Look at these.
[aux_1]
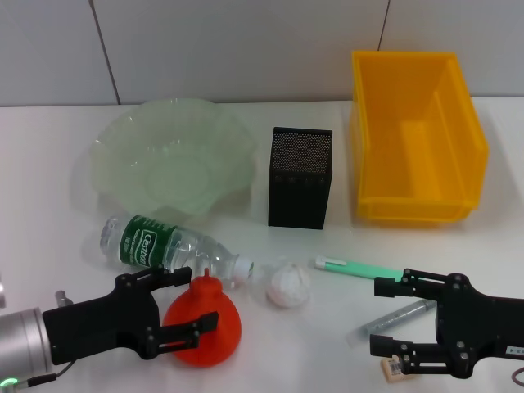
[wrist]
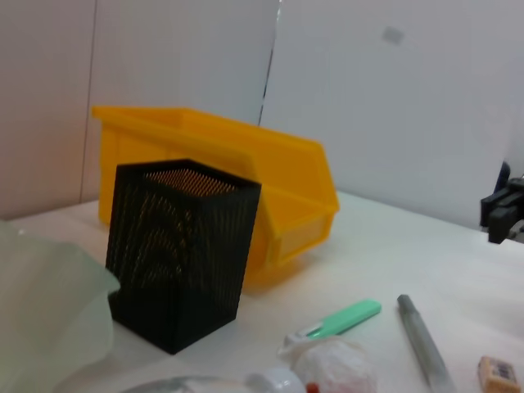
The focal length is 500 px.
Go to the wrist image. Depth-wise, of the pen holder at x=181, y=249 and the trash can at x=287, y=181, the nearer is the pen holder.
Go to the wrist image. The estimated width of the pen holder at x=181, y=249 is 9.6 centimetres.
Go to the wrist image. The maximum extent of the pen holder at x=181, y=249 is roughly 13.5 centimetres.
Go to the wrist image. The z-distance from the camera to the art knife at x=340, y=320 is 38.5 centimetres.
